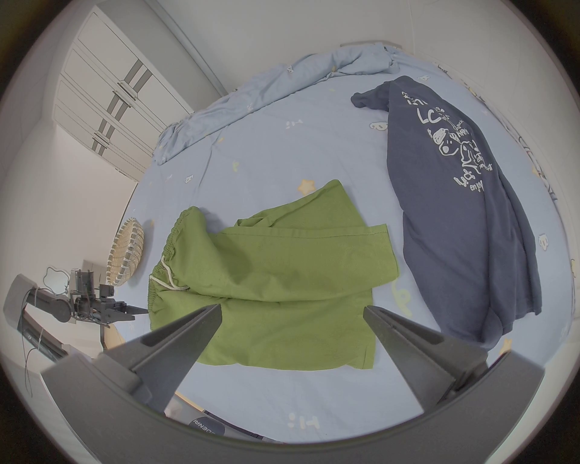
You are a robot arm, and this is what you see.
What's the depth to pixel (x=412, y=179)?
~206mm
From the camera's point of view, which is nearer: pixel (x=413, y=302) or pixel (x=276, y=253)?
Pixel (x=413, y=302)
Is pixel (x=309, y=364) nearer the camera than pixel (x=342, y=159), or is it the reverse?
Pixel (x=309, y=364)
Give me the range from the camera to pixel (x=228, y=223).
~319mm
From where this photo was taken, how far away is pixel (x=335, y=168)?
~277mm
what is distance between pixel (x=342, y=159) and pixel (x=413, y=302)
~267mm
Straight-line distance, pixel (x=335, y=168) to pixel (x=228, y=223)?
~244mm
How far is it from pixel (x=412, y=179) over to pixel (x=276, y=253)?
~250mm
